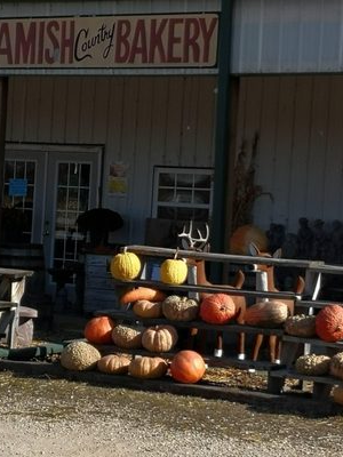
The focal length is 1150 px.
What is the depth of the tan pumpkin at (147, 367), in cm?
1030.5
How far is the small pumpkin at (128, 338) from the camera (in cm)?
1068.0
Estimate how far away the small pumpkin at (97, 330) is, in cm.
1086.7
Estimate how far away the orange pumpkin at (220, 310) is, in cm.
1063.3
